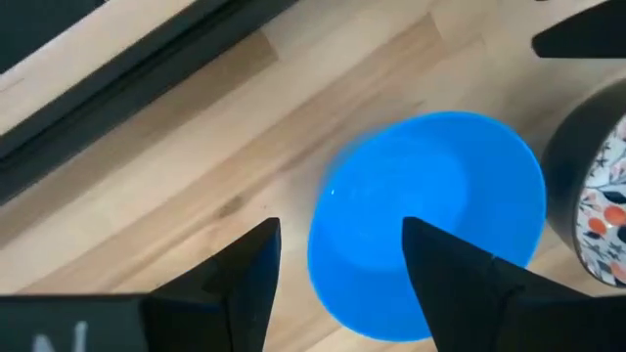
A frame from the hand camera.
Measured sideways from the fingers, the position of the glossy floral bowl near column 583, row 162 is 0.12 metres to the right.
The glossy floral bowl near column 583, row 162 lies at roughly 0.15 metres from the camera.
Lining my fingers up with the blue bowl near column 444, row 169 takes a sideways move of 0.06 metres to the right.
